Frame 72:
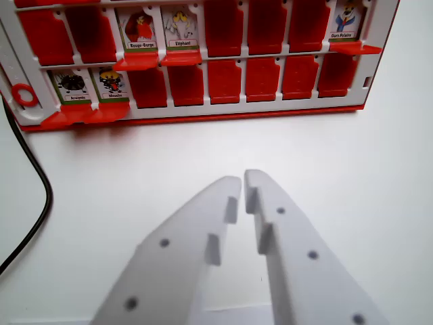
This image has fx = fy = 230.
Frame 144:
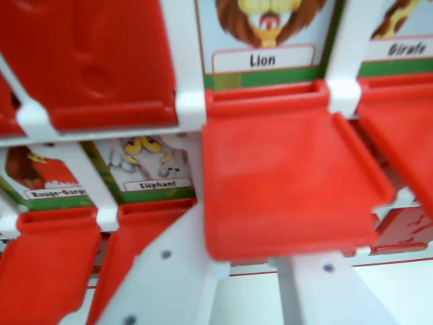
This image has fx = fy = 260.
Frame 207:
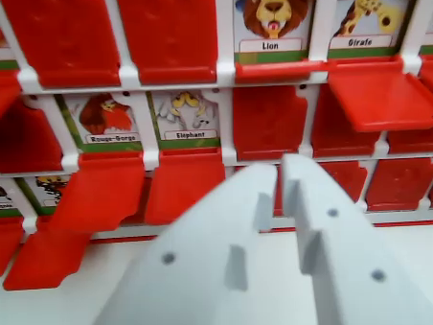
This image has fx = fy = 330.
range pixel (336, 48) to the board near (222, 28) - 4.0 cm
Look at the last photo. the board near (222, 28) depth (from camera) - 9.8 cm
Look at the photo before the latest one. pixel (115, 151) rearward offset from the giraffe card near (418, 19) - 2.3 cm
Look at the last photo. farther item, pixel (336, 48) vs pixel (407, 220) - Pixel (407, 220)
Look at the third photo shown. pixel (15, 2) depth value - 9.1 cm
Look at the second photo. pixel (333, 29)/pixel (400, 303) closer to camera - Pixel (333, 29)
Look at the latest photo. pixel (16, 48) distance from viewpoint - 10.4 cm
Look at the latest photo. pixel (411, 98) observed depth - 9.1 cm
